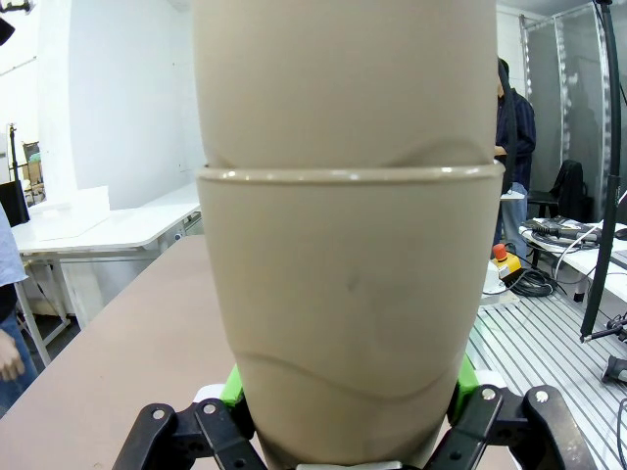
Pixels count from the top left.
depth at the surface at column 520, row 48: 3.35 metres.
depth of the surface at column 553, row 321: 0.71 metres.
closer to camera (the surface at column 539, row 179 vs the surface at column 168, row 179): The surface at column 168, row 179.
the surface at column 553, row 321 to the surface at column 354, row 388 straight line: 0.87 metres.
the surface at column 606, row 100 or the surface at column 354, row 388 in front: The surface at column 354, row 388.
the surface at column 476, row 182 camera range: 0.06 metres.
